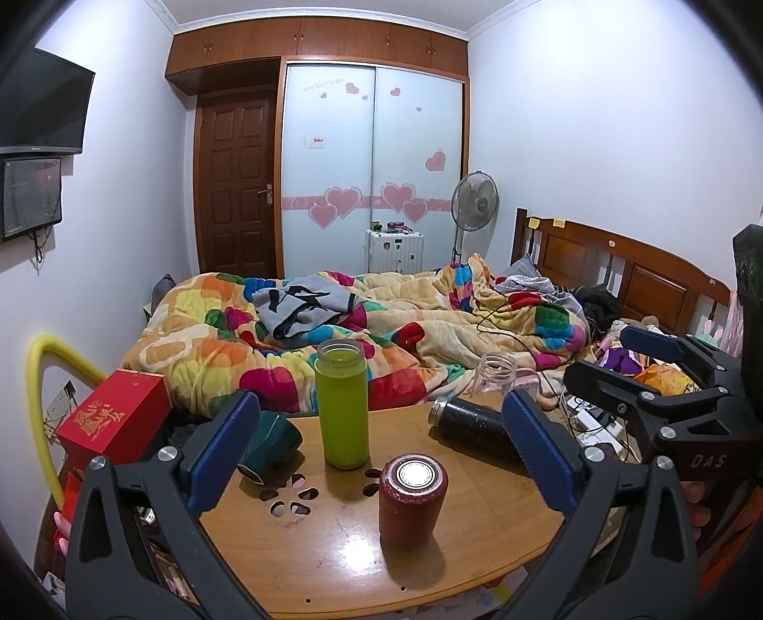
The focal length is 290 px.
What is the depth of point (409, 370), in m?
0.719
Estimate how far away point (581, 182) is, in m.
1.177
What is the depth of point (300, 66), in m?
1.620
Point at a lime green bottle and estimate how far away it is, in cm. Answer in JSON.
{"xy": [340, 365], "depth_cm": 30.9}
